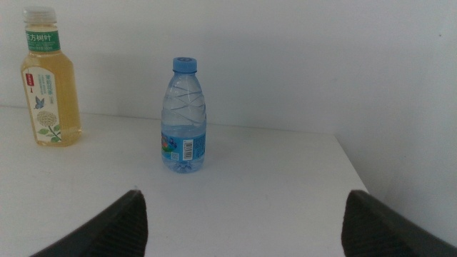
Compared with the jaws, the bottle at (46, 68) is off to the left.
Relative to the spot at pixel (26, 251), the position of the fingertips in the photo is higher.
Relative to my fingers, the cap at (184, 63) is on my left.
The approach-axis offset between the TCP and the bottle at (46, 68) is 36.0 cm.
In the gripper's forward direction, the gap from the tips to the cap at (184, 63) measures 32.6 cm.
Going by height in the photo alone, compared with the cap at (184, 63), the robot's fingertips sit lower.
